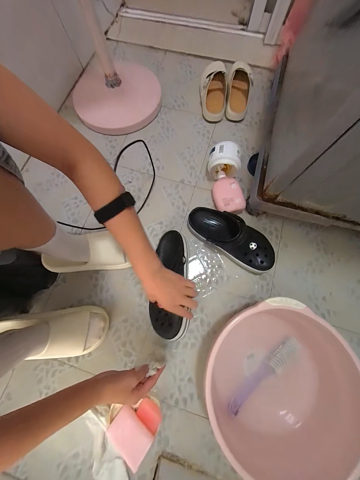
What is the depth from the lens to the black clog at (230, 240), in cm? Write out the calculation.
Edges: (191, 210), (274, 263)
Physical size parallel to the image plane: about 27.8 cm
Apparent size = sqrt((274 - 191)^2 + (263 - 210)^2) = 98 px
Focal length: about 180 px
Depth = focal length * physical size / apparent size = 180 * 27.8 / 98 = 51.1 cm
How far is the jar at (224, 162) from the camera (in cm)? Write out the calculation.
Edges: (228, 140), (228, 177)
Physical size parallel to the image plane: about 11.3 cm
Apparent size = 177 - 140 = 37 px
Depth = focal length * physical size / apparent size = 180 * 11.3 / 37 = 55.0 cm
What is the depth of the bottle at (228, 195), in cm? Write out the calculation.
Edges: (220, 170), (235, 214)
Physical size parallel to the image plane: about 14.3 cm
Apparent size = sqrt((235 - 220)^2 + (214 - 170)^2) = 46 px
Depth = focal length * physical size / apparent size = 180 * 14.3 / 46 = 56.0 cm
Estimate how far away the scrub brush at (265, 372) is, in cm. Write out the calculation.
Edges: (294, 339), (229, 411)
Physical size parallel to the image plane: about 23.3 cm
Apparent size = sqrt((294 - 229)^2 + (411 - 339)^2) = 97 px
Depth = focal length * physical size / apparent size = 180 * 23.3 / 97 = 43.2 cm
